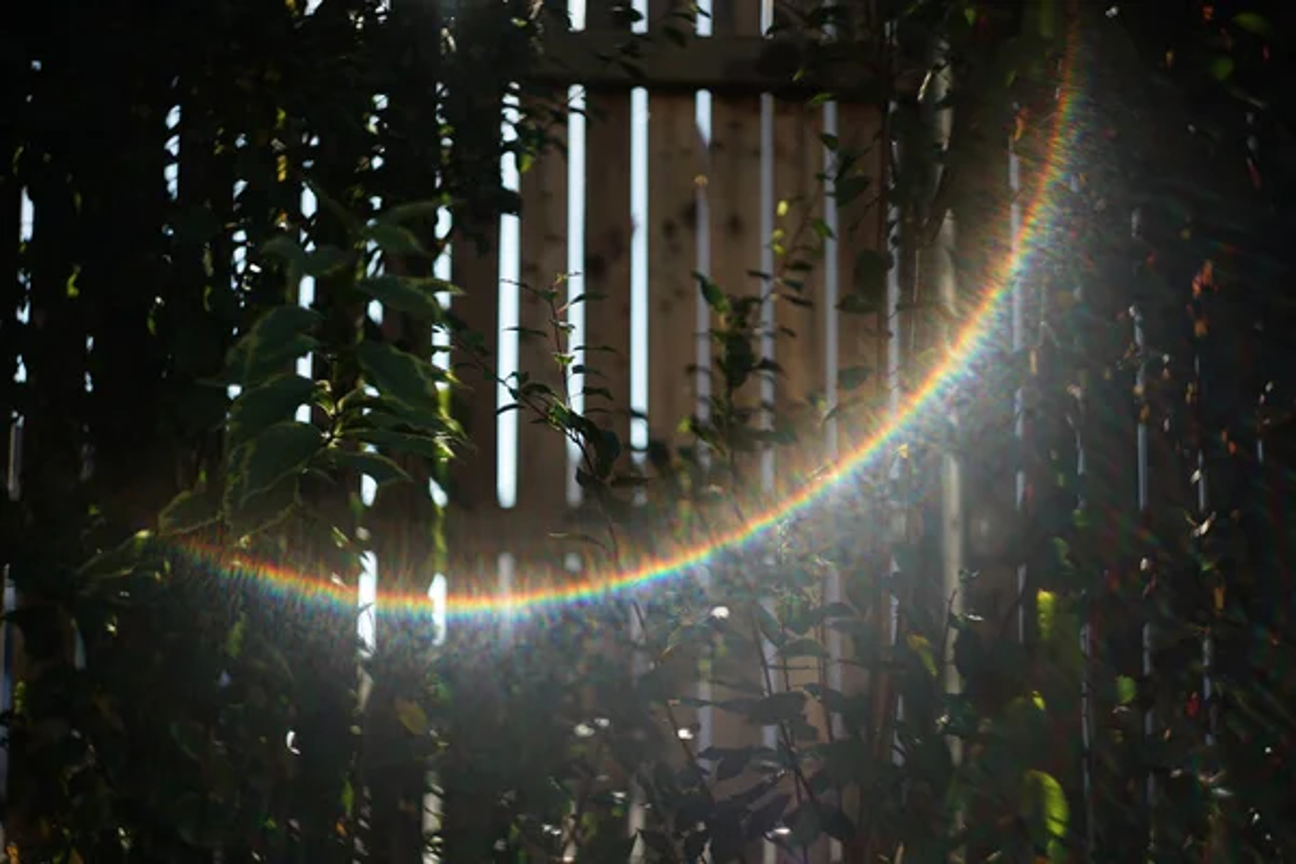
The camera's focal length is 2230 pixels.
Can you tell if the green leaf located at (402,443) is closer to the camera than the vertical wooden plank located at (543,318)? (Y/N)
Y.

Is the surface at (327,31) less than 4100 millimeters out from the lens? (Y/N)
Y.

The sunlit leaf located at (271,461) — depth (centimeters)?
The sunlit leaf located at (271,461) appears at a camera distance of 172.7 centimeters.

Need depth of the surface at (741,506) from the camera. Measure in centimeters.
The distance between the lens and the surface at (741,506) is 247.5 centimeters.

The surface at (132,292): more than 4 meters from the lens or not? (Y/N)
N.

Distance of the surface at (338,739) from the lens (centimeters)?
In camera coordinates, the surface at (338,739) has a depth of 216.0 centimeters.

